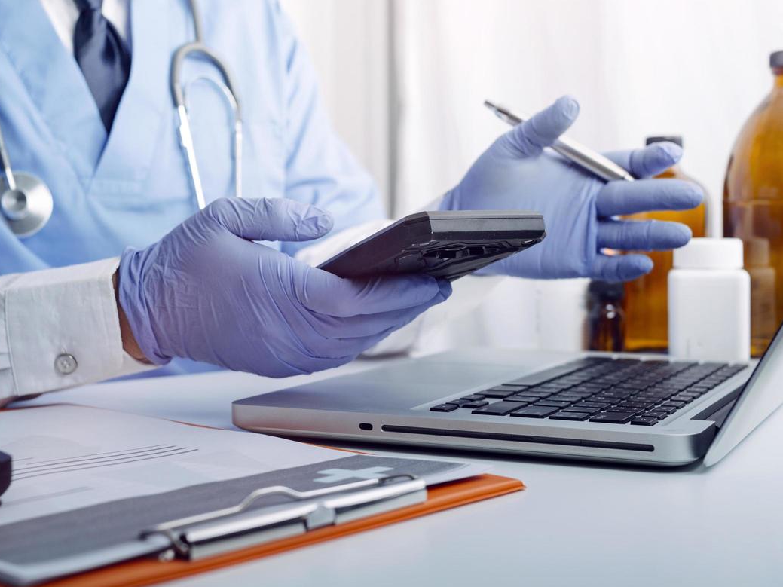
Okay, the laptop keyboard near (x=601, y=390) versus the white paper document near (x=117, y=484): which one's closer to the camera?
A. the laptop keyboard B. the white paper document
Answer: B
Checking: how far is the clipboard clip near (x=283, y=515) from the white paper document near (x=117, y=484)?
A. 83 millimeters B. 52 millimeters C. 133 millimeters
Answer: A
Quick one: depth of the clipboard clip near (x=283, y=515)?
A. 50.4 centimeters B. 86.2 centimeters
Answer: A
